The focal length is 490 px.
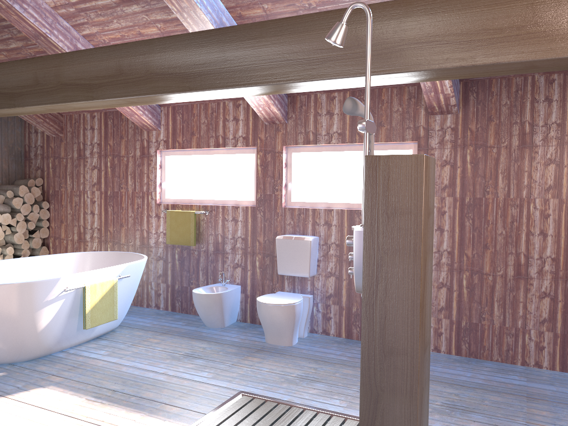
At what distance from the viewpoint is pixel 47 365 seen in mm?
3657

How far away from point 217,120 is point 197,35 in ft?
5.59

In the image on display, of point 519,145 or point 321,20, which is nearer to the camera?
point 321,20

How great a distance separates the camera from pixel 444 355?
13.1 feet

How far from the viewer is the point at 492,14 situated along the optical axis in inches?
98.6

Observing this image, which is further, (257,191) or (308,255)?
(257,191)

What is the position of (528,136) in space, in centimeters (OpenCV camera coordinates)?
(185, -58, 372)

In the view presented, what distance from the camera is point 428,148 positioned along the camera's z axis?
13.3 ft

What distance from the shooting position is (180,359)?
383cm

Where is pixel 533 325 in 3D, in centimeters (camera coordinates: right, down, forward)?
(190, 85, 374)

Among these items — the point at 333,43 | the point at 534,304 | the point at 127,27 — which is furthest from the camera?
the point at 127,27

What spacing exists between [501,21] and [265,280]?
3096 mm

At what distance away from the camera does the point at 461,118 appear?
393 cm

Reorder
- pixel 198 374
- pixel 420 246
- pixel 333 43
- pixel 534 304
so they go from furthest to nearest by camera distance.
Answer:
pixel 534 304, pixel 198 374, pixel 333 43, pixel 420 246

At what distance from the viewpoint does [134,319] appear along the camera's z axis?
196 inches

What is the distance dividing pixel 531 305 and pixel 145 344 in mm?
3116

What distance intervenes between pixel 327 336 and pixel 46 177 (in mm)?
4110

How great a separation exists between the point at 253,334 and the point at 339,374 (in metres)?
1.18

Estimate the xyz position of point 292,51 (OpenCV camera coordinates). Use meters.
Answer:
(0.05, -0.98, 3.00)

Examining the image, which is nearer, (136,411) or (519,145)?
(136,411)

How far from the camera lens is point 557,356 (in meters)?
3.67

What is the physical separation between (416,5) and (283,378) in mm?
2531

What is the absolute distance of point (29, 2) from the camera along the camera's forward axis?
392cm
